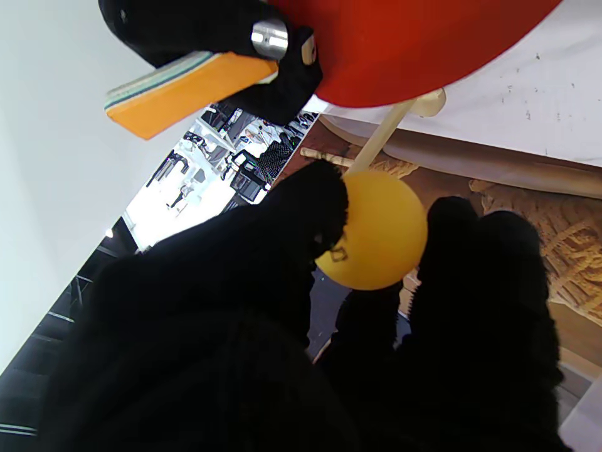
- How far from pixel <410, 55> is pixel <234, 66>? (Unit: inches) Round it. Tell me briefly.
- Roughly 4 in.
- Estimate how far from the lens pixel <410, 55> is. (Unit: inches) Round it. Tell me briefly.
- Close to 7 in.
- Does the camera see pixel <377, 204> at a greater distance than pixel <167, 64>? Answer yes or no.
- no
- For this image, determine the depth of pixel <543, 90>. (Unit: inches) Round it. Tell me briefly.
- Close to 12 in.
- Pixel <234, 66> is how far from the camera? (Unit: inches) Round it. Tell me briefly.
- I'd estimate 7 in.
- What's the z-distance of pixel <246, 45> from the camera? (Unit: inches) Round it. Tell me briefly.
- It's 6 in away.
